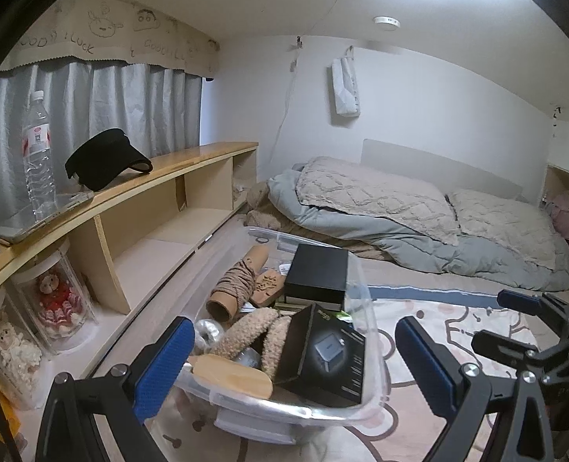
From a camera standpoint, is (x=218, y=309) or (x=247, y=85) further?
(x=247, y=85)

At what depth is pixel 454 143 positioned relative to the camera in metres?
1.017

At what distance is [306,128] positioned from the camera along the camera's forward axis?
1.180 metres

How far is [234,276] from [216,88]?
1.229 metres

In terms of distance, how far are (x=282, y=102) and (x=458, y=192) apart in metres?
1.028

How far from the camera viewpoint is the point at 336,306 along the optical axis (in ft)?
1.156

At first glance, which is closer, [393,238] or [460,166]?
[393,238]

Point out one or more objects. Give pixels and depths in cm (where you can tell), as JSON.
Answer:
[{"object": "water bottle", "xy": [38, 150]}, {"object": "wooden shelf", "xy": [169, 170], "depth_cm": 56.8}, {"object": "black visor", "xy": [103, 166], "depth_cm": 37.6}, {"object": "black charger box", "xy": [330, 357], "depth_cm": 23.0}, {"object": "wooden board", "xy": [232, 375], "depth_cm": 21.0}, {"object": "twine-wrapped cardboard tube", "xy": [236, 283], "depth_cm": 35.7}]

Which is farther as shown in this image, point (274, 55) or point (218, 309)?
point (274, 55)

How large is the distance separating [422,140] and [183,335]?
1355mm

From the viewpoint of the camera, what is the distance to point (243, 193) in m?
1.260

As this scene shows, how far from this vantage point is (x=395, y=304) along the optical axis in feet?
1.871

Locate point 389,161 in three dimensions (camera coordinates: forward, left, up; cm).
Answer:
(114.7, -55.0, 37.4)

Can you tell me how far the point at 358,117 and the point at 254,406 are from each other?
49.46 inches

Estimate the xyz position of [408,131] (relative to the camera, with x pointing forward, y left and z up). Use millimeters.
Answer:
(1067, -640, 536)

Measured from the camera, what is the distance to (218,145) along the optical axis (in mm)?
1091

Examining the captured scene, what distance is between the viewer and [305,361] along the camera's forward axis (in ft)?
0.689

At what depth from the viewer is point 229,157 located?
96.3cm
